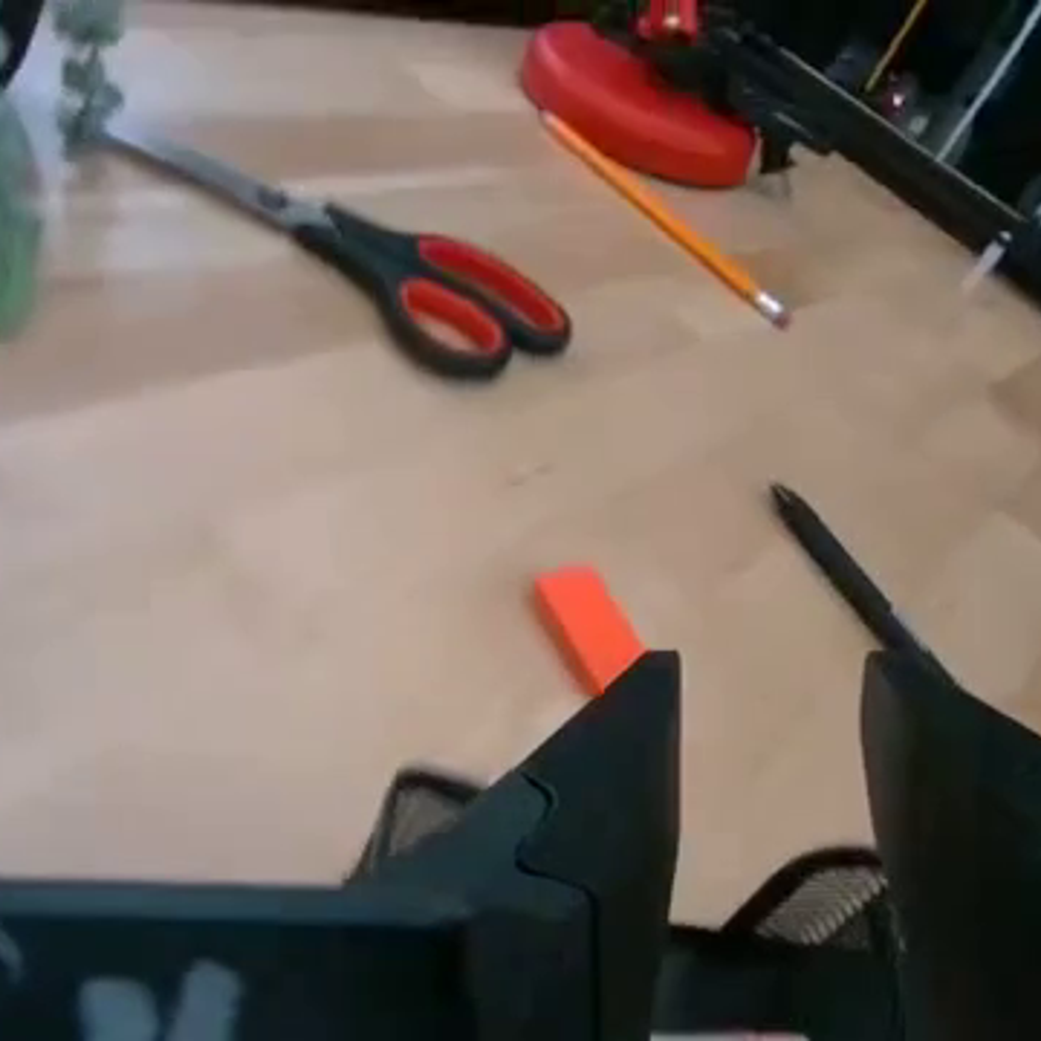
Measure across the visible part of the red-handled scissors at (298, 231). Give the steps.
True size ≈ 17.3 cm
Edge pixels: (104, 134), (546, 355)
Size in the image = √((546 − 104)² + (355 − 134)²) = 494 px
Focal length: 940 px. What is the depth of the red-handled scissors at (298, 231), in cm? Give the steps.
Distance from the camera = focal length × true size / size in the image = 940 × 17.3 / 494 = 32.9 cm
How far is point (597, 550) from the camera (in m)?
0.291
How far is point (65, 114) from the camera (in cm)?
31.7
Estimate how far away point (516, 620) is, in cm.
25.8
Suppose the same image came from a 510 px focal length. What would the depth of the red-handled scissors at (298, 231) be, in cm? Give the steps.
Distance from the camera = focal length × true size / size in the image = 510 × 17.3 / 494 = 17.9 cm
